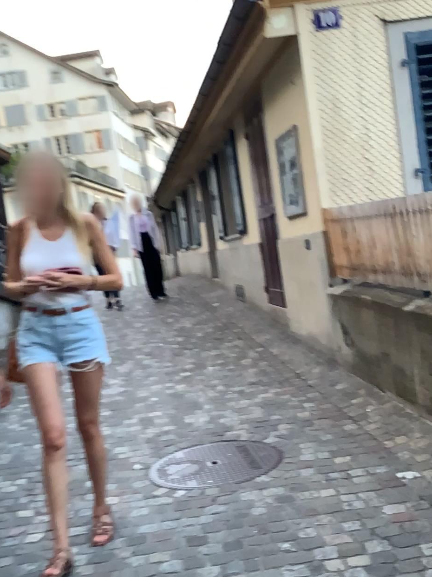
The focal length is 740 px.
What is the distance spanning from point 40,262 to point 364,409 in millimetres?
2427

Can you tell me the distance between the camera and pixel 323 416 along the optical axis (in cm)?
466

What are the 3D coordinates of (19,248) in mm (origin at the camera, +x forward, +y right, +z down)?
(3207, -841, -170)

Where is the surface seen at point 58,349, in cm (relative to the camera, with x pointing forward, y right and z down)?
(315, -66, 26)

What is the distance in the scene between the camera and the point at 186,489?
12.1 ft

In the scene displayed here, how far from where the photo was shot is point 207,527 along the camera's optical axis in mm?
3192

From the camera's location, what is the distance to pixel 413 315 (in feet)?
13.7

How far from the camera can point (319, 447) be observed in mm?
4082

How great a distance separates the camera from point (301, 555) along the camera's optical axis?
2840 mm

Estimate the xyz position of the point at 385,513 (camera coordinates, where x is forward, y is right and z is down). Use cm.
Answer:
(311, 71, 95)

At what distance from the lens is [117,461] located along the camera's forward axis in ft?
13.9

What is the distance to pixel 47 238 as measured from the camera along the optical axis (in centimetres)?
316

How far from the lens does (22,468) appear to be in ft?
14.0

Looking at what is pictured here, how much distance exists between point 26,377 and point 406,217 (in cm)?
232
